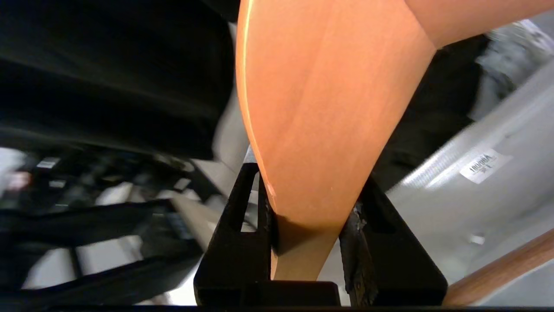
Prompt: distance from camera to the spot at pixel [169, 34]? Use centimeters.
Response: 32.6

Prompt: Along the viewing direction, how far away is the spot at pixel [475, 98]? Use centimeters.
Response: 41.7

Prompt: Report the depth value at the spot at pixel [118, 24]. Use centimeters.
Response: 28.7

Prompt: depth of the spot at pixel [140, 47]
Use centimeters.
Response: 30.5

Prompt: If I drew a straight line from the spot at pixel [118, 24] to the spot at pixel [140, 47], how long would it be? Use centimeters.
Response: 2.8

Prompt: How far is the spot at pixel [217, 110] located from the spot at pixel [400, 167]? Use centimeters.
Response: 29.9

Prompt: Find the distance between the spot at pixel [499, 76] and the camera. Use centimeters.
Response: 37.6

